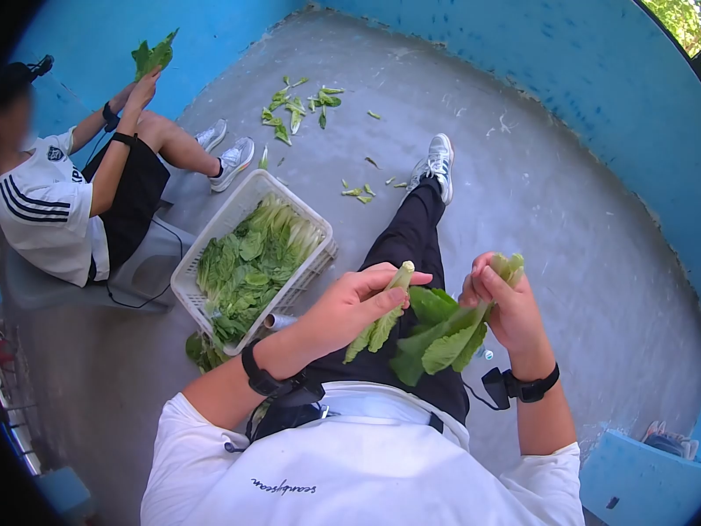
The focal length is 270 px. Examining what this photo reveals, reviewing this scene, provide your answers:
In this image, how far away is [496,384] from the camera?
308 mm

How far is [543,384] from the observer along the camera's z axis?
0.861 ft

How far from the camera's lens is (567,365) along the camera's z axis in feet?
3.147

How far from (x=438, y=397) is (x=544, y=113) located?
171.1 cm

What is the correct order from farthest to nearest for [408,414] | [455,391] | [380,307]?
[455,391] > [408,414] > [380,307]

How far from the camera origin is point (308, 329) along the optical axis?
0.881ft

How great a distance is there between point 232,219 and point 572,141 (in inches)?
76.67

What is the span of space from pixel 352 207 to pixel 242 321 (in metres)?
0.625

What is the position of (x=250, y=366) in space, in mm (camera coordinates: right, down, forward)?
(-119, 122, 286)

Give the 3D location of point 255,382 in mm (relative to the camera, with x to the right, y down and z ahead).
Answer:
(-115, 141, 285)

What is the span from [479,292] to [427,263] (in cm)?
46.3

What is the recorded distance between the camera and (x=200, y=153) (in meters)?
0.803

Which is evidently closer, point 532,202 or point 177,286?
point 177,286

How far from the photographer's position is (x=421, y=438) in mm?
326

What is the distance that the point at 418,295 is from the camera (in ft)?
1.385

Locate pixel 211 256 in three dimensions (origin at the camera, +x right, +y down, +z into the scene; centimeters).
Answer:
(-49.3, -1.8, 86.6)

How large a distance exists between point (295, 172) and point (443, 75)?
1.011 m

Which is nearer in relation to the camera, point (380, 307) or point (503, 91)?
point (380, 307)

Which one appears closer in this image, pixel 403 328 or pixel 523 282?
pixel 523 282

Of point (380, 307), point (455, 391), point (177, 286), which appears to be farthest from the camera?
point (177, 286)

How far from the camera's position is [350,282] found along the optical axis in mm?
283

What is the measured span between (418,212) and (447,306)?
509 mm

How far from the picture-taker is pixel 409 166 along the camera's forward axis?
1.127 metres
